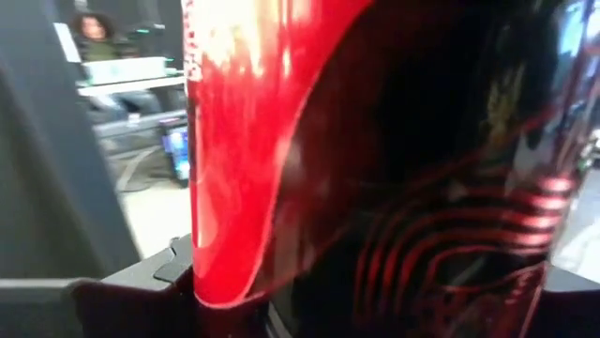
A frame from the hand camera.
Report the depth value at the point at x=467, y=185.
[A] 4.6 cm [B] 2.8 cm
A
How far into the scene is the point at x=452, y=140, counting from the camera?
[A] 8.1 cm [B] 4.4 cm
B
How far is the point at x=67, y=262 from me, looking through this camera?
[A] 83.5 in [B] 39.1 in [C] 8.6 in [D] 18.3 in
B
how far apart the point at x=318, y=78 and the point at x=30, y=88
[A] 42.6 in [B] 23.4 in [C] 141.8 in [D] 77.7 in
A
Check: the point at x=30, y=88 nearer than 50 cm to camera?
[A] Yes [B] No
B
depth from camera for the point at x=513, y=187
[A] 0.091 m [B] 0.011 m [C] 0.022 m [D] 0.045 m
D
